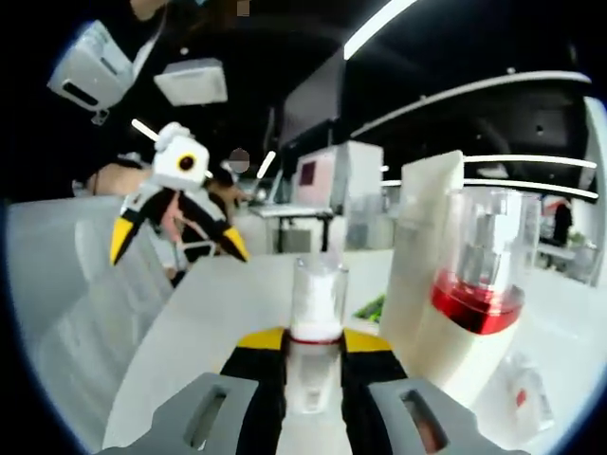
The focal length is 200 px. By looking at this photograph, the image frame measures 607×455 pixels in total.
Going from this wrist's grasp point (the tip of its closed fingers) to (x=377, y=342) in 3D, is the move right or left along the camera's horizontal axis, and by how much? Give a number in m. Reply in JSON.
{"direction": "right", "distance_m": 0.021}

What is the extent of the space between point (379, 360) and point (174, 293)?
0.347m

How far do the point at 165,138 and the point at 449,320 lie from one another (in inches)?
12.28

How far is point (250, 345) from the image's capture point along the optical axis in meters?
0.083

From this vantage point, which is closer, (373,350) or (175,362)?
(373,350)

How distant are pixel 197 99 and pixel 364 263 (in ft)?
10.276

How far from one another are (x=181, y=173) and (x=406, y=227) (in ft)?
0.837

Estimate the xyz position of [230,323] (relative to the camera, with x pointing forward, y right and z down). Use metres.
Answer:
(0.229, -0.110, 0.112)

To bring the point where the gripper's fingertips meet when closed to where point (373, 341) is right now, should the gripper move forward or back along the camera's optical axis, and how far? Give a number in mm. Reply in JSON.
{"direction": "back", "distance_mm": 36}

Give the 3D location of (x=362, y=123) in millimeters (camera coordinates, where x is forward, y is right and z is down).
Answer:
(3742, 1011, -2441)

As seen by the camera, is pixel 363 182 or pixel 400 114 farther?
pixel 363 182

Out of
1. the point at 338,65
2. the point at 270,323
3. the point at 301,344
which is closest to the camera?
the point at 301,344

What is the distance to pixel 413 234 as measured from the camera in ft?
0.346

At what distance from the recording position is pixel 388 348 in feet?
0.277

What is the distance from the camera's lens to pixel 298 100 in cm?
84.6

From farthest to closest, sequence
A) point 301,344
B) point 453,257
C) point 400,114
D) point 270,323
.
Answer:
1. point 400,114
2. point 270,323
3. point 301,344
4. point 453,257

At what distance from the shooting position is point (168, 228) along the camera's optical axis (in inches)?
9.77

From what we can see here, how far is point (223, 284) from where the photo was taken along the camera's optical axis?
35.0cm

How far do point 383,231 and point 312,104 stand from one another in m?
3.270

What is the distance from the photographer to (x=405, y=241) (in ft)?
0.375

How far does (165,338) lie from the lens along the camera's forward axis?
0.166m

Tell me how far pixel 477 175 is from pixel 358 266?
5.337m

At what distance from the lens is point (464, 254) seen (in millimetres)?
65

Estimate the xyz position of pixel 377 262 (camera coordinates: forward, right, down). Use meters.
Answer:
(0.574, 0.182, 0.073)

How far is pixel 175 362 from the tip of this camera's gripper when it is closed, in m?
0.168

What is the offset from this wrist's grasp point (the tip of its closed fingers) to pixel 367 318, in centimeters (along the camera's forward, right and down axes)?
(13.7, 6.3, 5.9)

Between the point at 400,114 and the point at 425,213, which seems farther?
the point at 400,114
